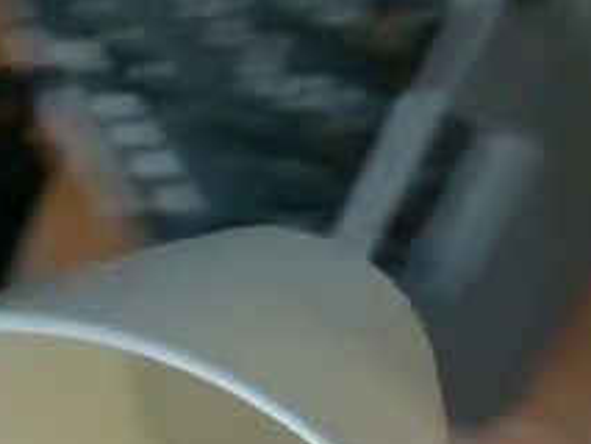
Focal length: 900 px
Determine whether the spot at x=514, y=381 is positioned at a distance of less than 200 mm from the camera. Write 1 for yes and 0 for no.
0
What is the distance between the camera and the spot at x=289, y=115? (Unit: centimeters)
It's 48.7 cm away.
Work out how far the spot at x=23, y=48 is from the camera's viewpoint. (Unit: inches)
Its depth is about 25.7 in.
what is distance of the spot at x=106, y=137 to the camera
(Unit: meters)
The depth is 0.534 m.
